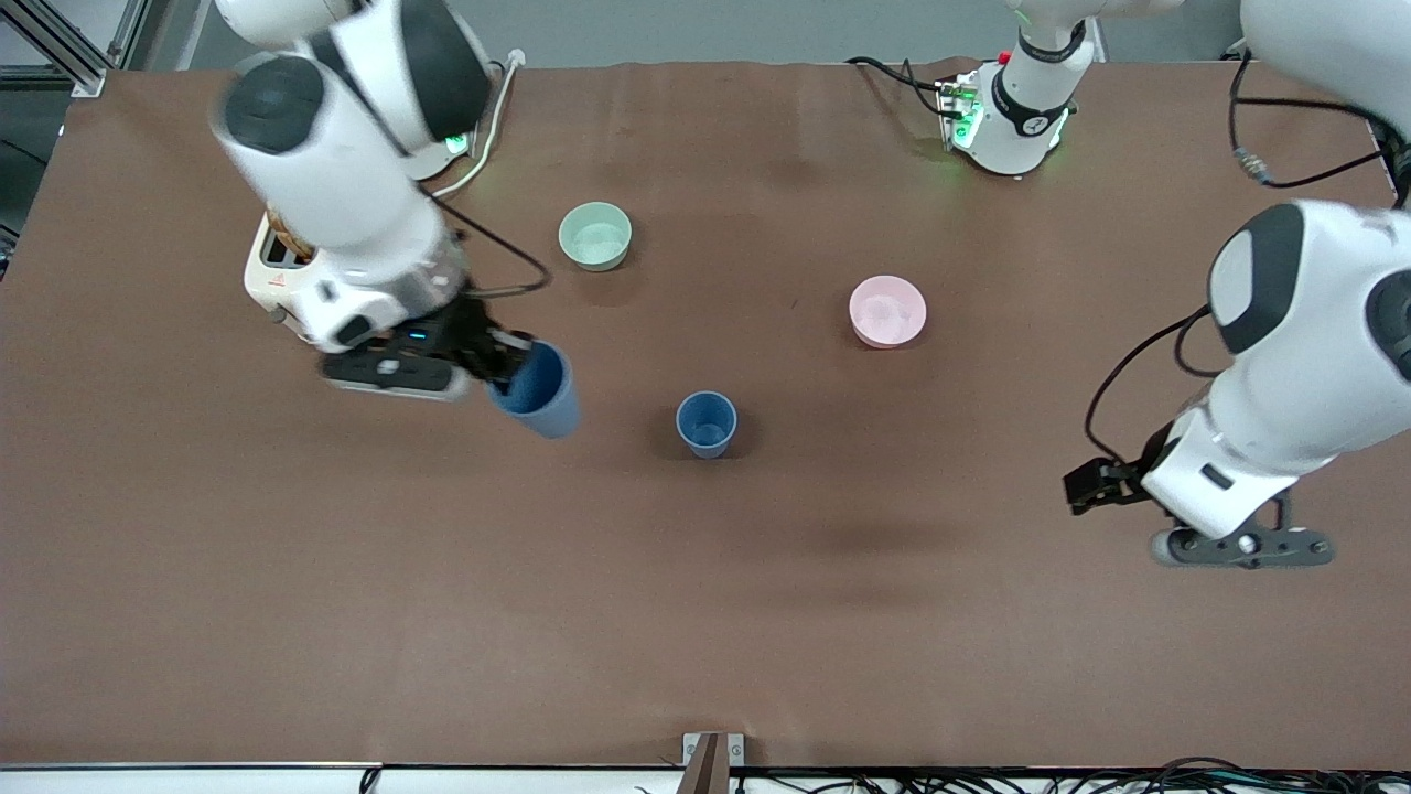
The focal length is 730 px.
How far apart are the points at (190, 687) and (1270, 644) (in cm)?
148.8
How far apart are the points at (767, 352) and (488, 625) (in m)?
0.584
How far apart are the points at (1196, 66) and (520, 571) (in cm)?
150.7
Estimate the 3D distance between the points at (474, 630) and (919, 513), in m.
0.662
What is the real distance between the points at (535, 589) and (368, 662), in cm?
24.4
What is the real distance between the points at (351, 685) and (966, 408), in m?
0.979
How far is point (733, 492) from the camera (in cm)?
109.0
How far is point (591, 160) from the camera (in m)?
1.308
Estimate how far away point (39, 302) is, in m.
1.220
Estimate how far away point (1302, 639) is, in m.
0.997
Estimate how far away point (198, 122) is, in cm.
134.1
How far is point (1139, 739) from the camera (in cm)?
95.7
